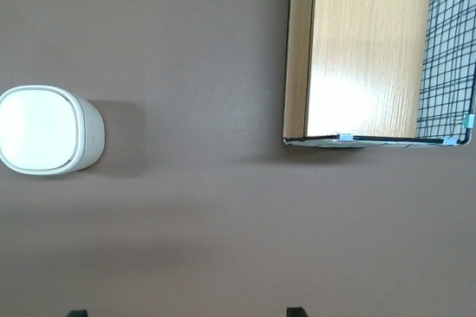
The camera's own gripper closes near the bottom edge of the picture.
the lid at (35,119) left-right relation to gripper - left
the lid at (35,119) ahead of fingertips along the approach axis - 34.4 cm
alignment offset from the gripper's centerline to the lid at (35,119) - left: 24.8 cm, then up: 11.3 cm
